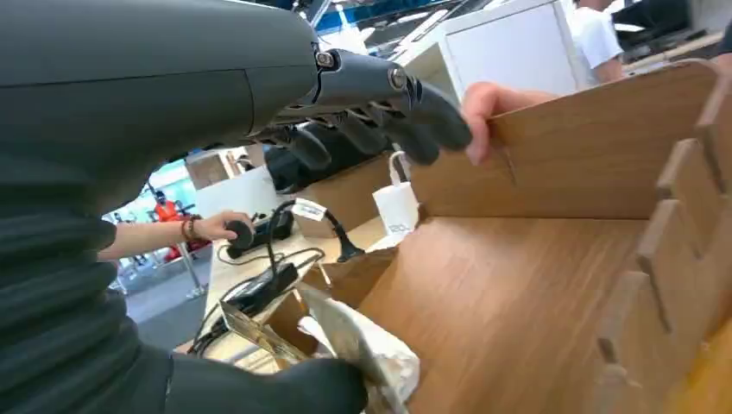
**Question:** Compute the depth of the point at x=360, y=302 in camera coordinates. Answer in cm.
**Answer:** 29.1 cm

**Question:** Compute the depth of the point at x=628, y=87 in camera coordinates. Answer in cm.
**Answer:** 15.5 cm

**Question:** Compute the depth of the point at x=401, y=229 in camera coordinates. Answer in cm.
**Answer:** 44.9 cm

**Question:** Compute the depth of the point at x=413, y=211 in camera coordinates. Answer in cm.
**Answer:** 43.8 cm

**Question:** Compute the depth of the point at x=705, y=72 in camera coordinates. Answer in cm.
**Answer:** 13.3 cm

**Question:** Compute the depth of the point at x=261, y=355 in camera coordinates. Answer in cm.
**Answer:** 36.0 cm

